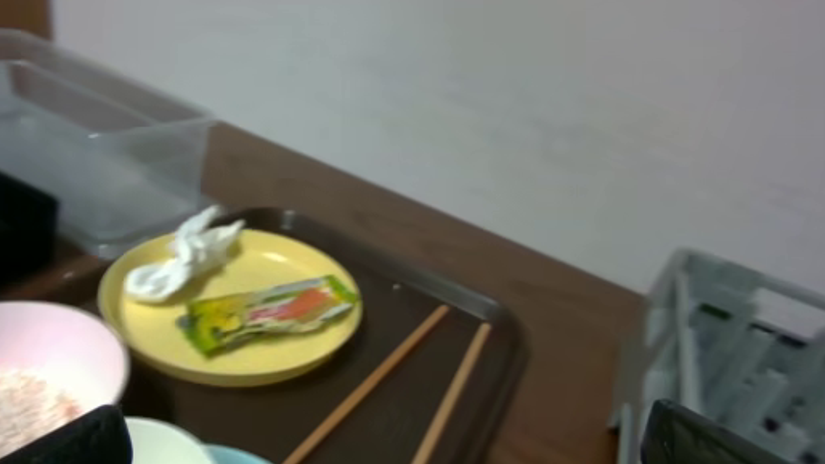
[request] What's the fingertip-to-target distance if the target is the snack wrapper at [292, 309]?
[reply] 30.9 centimetres
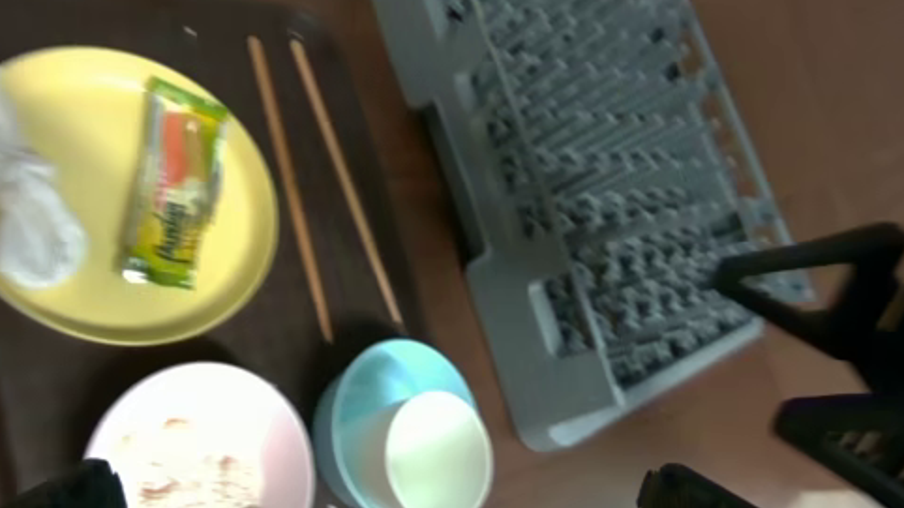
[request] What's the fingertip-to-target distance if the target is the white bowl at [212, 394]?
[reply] 26.6 centimetres
